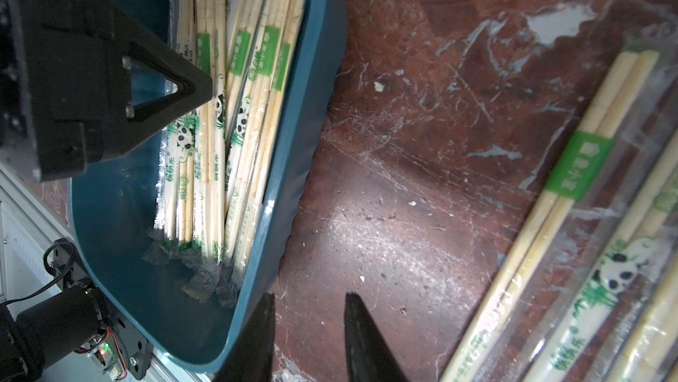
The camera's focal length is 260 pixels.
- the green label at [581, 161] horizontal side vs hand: right
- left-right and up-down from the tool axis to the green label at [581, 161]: 11.5 cm right, 3.7 cm up
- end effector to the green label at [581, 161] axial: 3.5 cm
